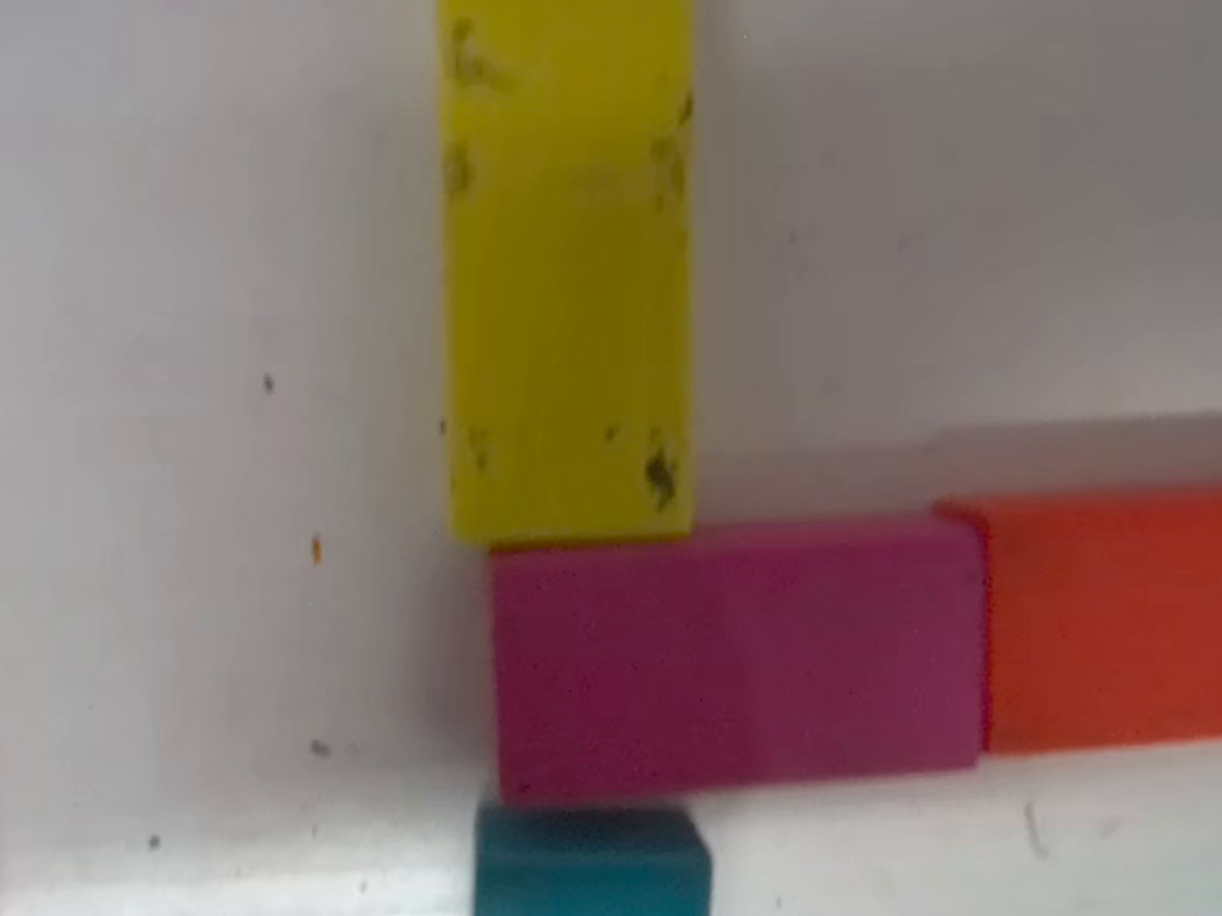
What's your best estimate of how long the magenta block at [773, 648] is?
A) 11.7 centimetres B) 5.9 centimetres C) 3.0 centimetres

B)

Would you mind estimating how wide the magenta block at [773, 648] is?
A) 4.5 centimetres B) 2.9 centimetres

B)

